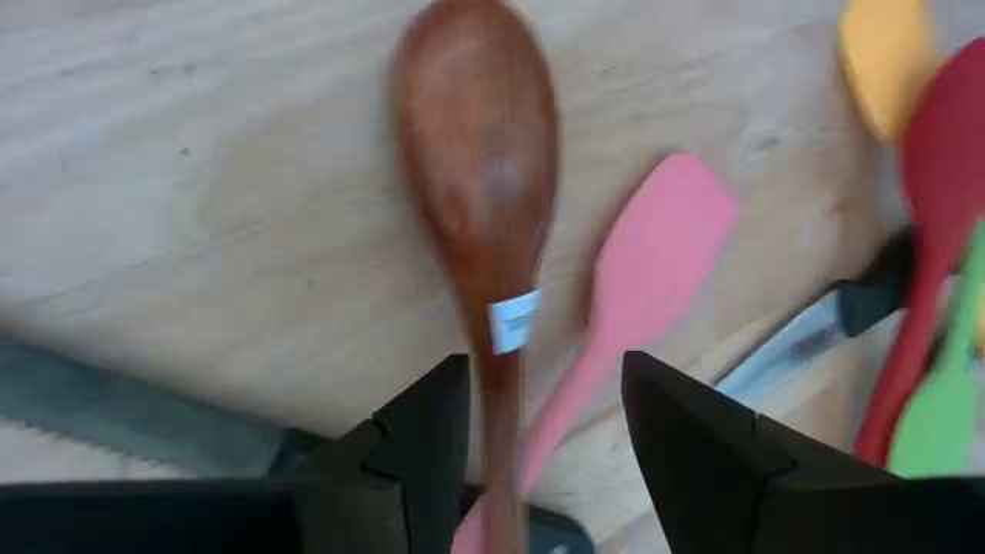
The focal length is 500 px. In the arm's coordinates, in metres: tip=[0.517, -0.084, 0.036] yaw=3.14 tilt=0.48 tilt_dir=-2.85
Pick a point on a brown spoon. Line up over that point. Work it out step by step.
Brown spoon: pixel (479, 183)
Spot straight below the gripper: (518, 352)
Gap right in the picture ≈ -0.008 m
Gap up in the picture ≈ 0.040 m
Picture right, in the arm's axes = (cos(yaw), sin(yaw)) = (cos(3.14), sin(3.14)) = (-1.000, 0.002)
Picture up, in the arm's axes = (-sin(yaw), cos(yaw)) = (-0.002, -1.000)
Move = gap right × picture right + gap up × picture up = -0.008 × (-1.000, 0.002) + 0.040 × (-0.002, -1.000) = (0.008, -0.040) m
New position = tip + move = (0.517, -0.084) + (0.008, -0.040) = (0.525, -0.124) m
Distance to move = √(0.008² + (-0.040)²) = 0.041 m
Already lined up (within 0.02 m)? 0.041 ≥ 0.02, so no
